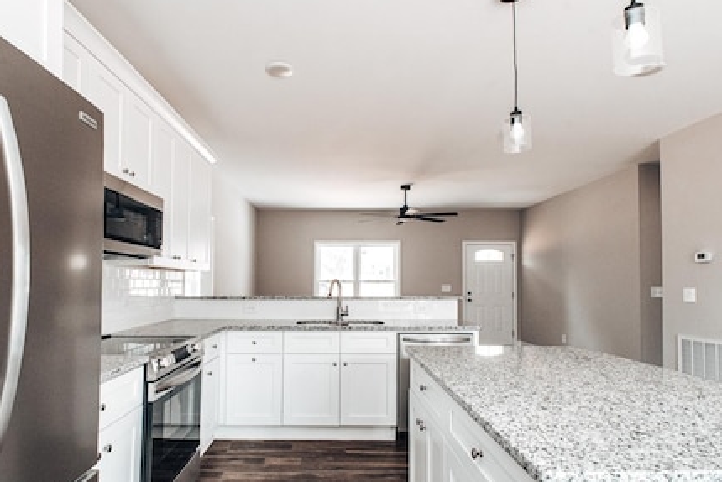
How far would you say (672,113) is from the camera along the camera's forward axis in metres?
4.14

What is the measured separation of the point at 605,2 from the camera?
7.97ft

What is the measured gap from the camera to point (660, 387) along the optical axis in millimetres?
1823

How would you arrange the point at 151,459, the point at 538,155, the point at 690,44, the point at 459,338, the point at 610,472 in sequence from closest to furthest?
the point at 610,472, the point at 151,459, the point at 690,44, the point at 459,338, the point at 538,155

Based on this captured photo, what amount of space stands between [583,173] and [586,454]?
19.4 feet

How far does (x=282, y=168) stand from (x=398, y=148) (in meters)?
1.51

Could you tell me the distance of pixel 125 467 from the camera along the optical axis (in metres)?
2.12

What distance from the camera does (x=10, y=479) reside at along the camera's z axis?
2.95ft

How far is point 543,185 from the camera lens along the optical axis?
23.9 ft

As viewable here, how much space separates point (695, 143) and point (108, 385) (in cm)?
463

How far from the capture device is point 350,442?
401cm

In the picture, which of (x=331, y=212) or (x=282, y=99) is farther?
(x=331, y=212)

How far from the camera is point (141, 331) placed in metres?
3.53

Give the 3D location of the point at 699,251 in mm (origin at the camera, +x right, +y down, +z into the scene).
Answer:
(2681, 76, 4395)

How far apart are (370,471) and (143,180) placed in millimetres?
2299

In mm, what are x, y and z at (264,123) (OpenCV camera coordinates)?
(-795, -962, 4186)

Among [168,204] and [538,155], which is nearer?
[168,204]

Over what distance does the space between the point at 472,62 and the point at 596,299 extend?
4.72 metres

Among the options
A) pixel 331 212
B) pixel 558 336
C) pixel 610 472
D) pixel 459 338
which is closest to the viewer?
pixel 610 472

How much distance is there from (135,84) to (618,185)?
5524mm

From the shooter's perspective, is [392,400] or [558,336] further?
[558,336]

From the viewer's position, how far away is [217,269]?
20.6 ft

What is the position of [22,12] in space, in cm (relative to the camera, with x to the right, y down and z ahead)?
(-81, -55, 118)
